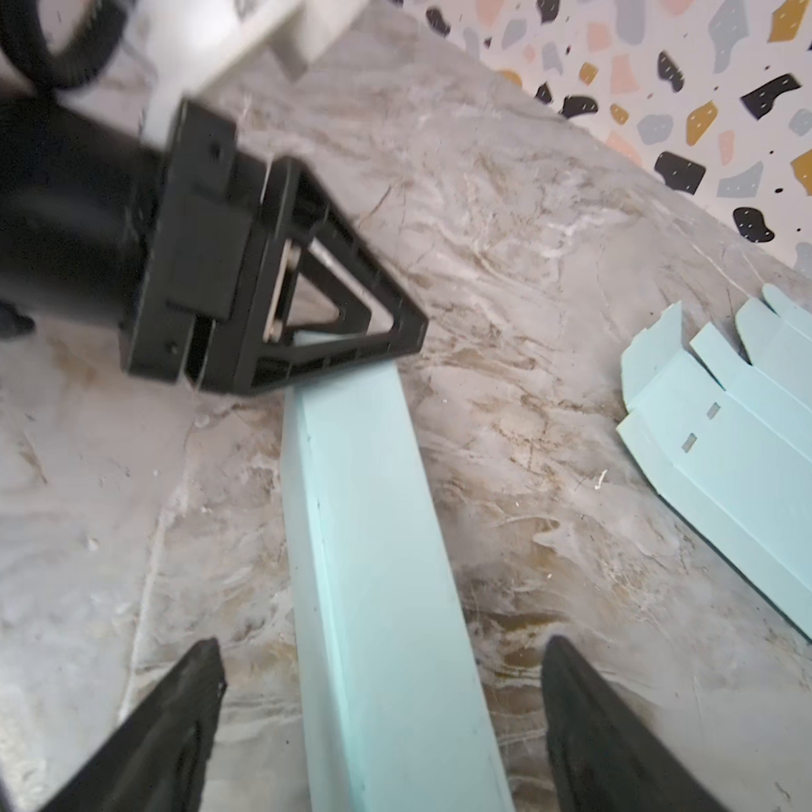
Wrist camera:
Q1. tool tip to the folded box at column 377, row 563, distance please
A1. ~4.1 centimetres.

